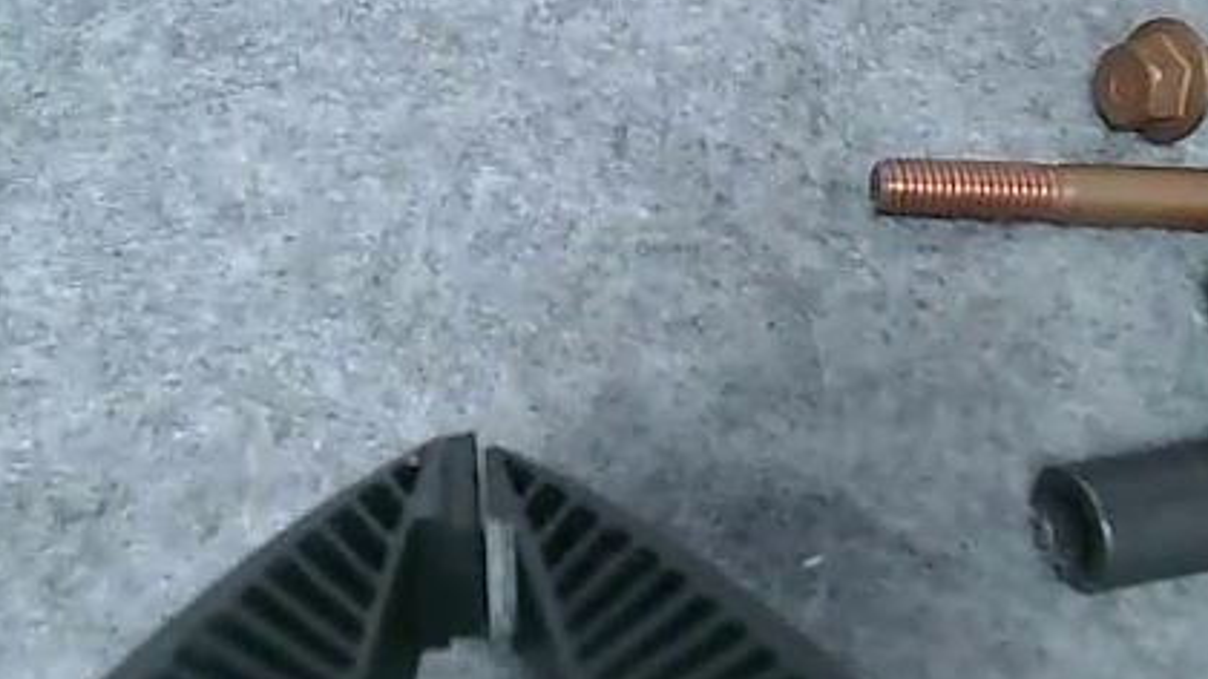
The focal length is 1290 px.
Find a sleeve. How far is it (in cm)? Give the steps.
Pixel: (1169, 507)
Edges: (1166, 443), (1191, 573)
Span in the image = √((1191 − 1166)² + (573 − 443)²) = 132 px
True span ≈ 1.8 cm
Depth = focal length × true span ÷ span in the image = 1290 × 1.8 ÷ 132 = 17.6 cm
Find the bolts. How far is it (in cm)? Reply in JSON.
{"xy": [1111, 185], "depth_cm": 20.8}
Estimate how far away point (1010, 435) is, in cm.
19.7
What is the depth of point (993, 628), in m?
0.183
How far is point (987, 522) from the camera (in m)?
0.190
